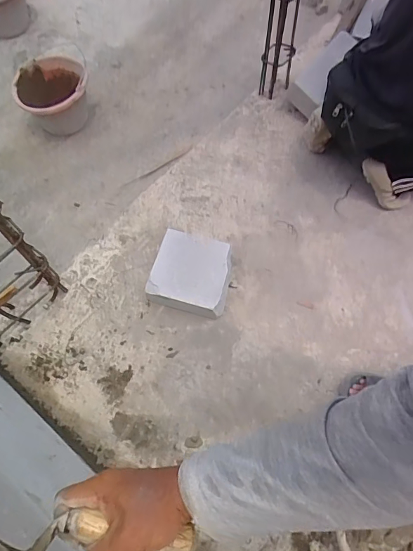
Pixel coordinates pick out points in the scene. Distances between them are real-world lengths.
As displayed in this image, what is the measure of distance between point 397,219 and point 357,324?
0.374 metres

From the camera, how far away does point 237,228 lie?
4.059 feet

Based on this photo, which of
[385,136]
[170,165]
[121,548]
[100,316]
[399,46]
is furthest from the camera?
[170,165]

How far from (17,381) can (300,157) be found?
1.102 metres

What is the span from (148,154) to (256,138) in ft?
1.293

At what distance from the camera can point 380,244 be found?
118.6 centimetres

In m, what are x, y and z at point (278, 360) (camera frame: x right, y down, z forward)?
(0.190, 0.224, 1.048)

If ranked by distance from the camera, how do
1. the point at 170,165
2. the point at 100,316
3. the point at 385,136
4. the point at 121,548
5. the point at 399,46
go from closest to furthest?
1. the point at 121,548
2. the point at 399,46
3. the point at 385,136
4. the point at 100,316
5. the point at 170,165

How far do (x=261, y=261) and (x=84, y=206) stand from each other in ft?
2.047

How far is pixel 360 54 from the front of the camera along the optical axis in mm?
951

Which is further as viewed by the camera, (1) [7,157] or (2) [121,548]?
(1) [7,157]

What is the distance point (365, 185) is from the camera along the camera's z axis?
128.0 cm

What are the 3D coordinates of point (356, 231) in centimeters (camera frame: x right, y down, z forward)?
(45.7, -13.4, 120.9)

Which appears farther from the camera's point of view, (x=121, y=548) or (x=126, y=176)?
(x=126, y=176)

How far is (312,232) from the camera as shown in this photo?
3.980 ft

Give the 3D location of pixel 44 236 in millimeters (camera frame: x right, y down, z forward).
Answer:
(-508, -122, 1245)

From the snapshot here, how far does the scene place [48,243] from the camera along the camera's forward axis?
1233 millimetres

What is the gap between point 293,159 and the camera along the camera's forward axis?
1.347 metres

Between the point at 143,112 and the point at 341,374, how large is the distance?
120.2 cm

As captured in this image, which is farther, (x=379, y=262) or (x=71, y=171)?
(x=71, y=171)

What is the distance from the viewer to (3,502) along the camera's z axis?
1.515ft

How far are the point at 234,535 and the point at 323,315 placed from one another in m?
0.826

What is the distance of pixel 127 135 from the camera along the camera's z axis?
1.507m
